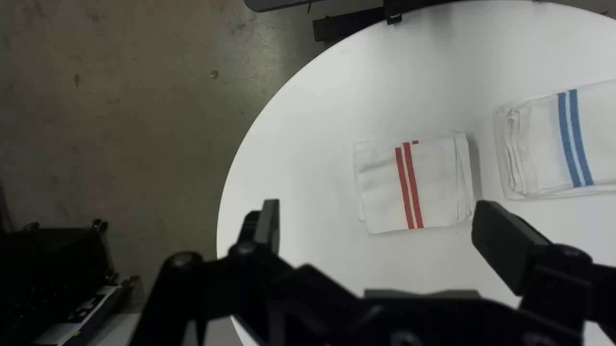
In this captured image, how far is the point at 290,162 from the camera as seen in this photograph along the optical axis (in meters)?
0.665

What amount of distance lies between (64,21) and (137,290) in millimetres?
1271

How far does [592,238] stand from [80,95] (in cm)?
184.5

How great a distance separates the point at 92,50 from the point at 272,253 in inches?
69.57

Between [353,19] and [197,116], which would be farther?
[197,116]

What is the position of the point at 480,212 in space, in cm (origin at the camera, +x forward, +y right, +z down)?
(15.6, 7.6, 1.7)

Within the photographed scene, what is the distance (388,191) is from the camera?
0.611 meters

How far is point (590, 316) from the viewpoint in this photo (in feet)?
0.369

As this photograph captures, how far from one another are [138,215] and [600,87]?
169.8 centimetres

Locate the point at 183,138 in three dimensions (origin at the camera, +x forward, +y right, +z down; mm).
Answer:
(1528, -542, -155)

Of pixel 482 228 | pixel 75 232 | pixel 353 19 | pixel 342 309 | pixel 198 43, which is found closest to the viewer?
pixel 342 309

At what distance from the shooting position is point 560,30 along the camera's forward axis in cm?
54.6

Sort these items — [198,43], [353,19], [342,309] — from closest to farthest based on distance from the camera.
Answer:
1. [342,309]
2. [353,19]
3. [198,43]

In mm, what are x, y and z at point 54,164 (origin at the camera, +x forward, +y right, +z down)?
(1674, -1204, -44)

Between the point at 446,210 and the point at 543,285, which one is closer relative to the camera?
the point at 543,285

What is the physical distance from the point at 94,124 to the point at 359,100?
143.5cm

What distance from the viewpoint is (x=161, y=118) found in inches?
60.08

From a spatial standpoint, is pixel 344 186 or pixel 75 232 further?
pixel 75 232

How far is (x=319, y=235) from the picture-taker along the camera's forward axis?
2.267ft

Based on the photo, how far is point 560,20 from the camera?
21.42 inches

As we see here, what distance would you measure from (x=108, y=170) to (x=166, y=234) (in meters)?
0.398

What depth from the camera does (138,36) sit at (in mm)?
1471

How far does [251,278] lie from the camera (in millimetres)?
104
